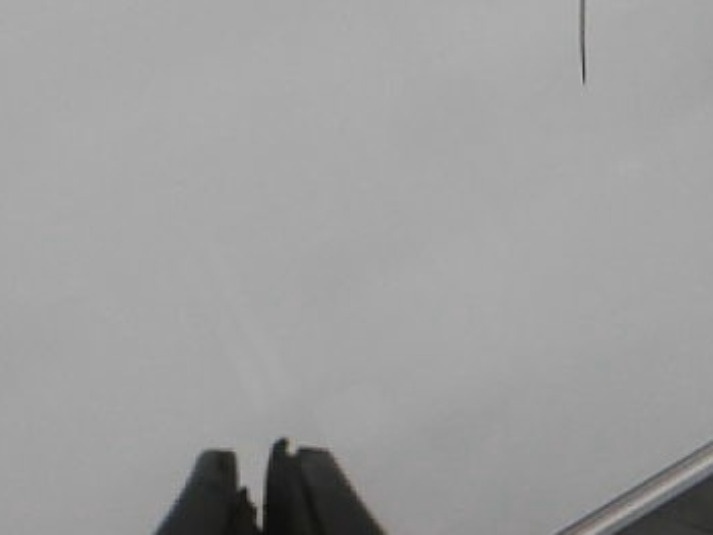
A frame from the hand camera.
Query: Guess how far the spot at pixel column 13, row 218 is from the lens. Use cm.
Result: 34.1 cm.
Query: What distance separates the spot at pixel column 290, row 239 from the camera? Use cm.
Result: 39.5 cm.
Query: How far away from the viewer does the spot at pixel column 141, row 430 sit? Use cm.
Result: 38.2 cm.
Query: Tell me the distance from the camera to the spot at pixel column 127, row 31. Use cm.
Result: 34.7 cm.
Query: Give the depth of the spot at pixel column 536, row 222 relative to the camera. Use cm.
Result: 45.0 cm.
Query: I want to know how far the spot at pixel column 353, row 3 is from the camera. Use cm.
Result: 38.7 cm.
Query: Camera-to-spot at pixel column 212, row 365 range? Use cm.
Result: 39.1 cm.
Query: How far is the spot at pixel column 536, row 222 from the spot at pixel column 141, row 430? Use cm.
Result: 19.5 cm.
